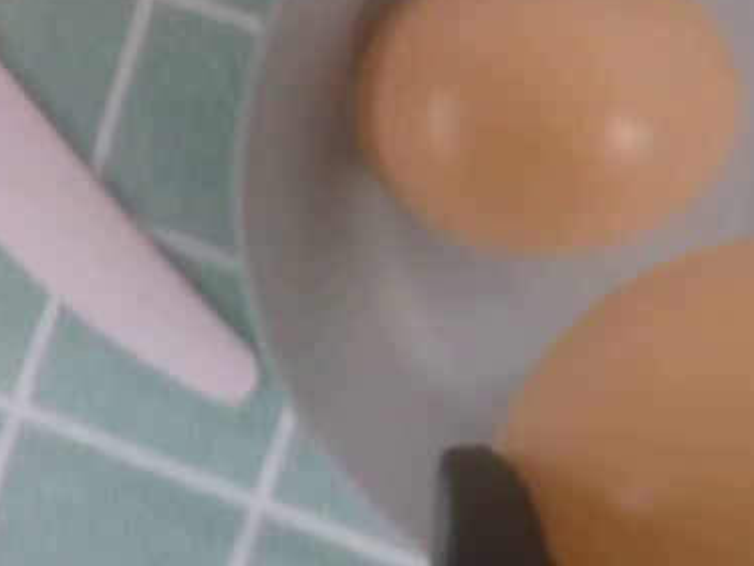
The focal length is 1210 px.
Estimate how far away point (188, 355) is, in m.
0.22
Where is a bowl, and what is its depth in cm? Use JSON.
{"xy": [406, 335], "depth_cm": 20.3}
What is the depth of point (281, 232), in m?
0.18
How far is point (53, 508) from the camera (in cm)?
22.6
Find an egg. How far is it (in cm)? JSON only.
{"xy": [549, 93], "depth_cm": 16.6}
